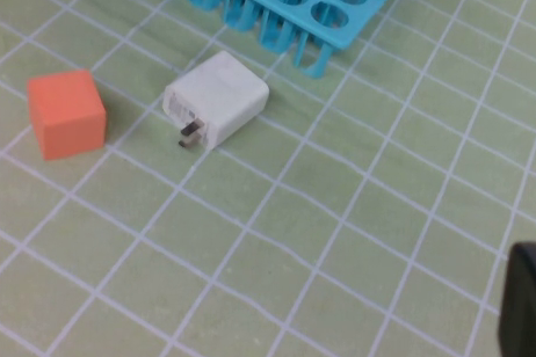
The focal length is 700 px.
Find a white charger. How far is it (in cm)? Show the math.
Pixel: (218, 95)
Endpoints: (178, 127), (250, 70)
Apparent size = √((250 - 178)² + (127 - 70)²) = 92 px
Physical size ≈ 5.9 cm
Depth = focal length × physical size / apparent size = 700 × 5.9 / 92 = 44.9 cm
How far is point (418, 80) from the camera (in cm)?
52.3
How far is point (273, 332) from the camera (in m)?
0.380
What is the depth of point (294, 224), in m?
0.423
